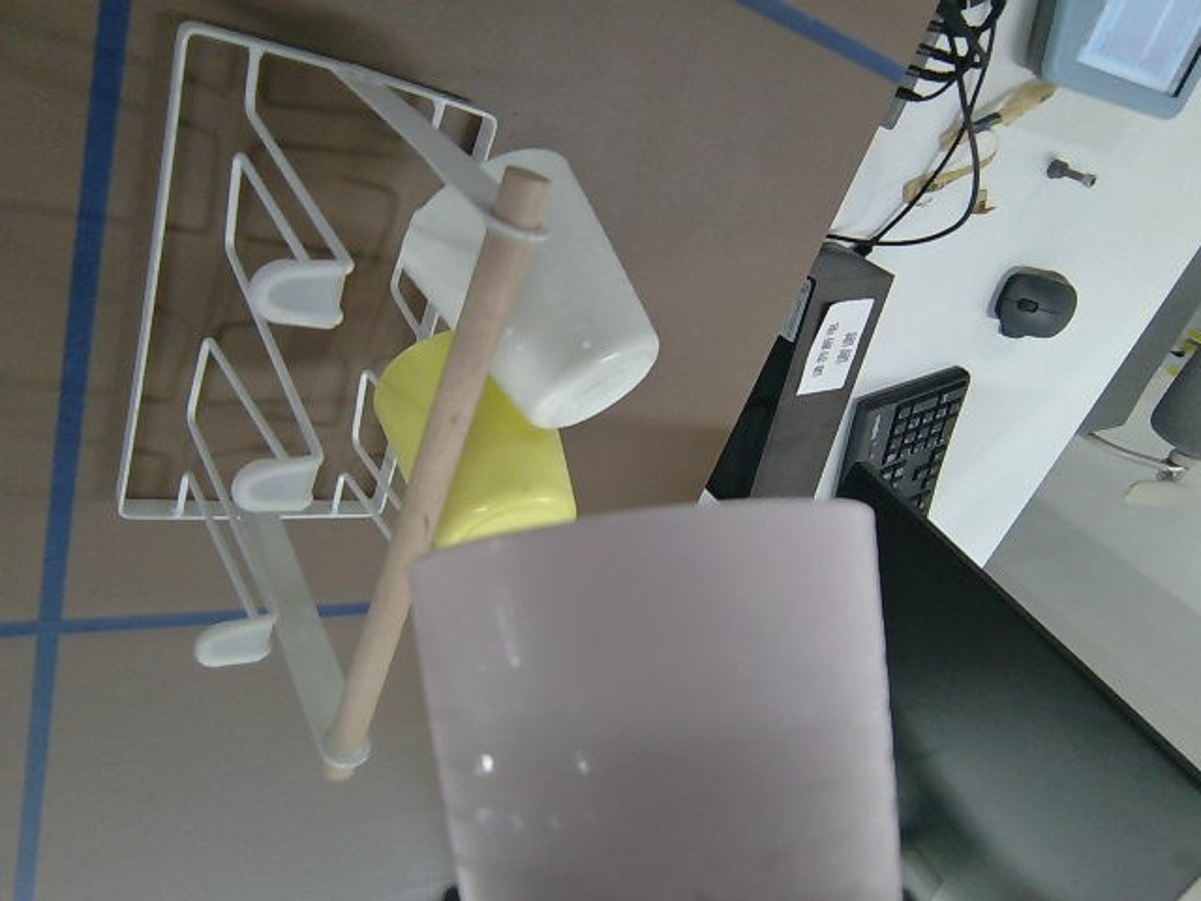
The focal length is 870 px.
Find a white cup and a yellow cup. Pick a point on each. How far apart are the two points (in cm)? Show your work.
White cup: at (657, 689), depth ≈ 10.3 cm
Yellow cup: at (511, 487), depth ≈ 32.1 cm
Difference in the image plane ≈ 4.3 cm
Depth difference = 32.1 − 10.3 = 21.8 cm
Distance = √(difference in the image plane² + depth difference²) = √(4.3² + 21.8²) = 22.2 cm
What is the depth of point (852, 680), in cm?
11.2
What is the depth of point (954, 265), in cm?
79.2
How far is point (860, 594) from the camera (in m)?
0.116
